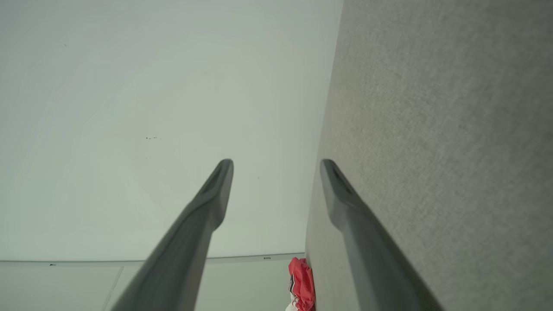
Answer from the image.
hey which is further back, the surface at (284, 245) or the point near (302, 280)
the surface at (284, 245)

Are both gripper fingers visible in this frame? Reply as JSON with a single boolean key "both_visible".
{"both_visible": true}

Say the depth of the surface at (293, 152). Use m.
0.756 metres

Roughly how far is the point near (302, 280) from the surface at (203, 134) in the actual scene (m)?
0.525 metres

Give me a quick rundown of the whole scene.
Wrist-cam view, tilted, with a large plain pale surface on the left and a speckled grey-brown surface on the right. Two dark grey gripper fingers come up from the bottom edge. Near the bottom, between the fingers, there's a small red and white item by pale panels.

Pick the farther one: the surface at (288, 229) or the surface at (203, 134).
the surface at (288, 229)

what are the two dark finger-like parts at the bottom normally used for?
gripping and picking up objects

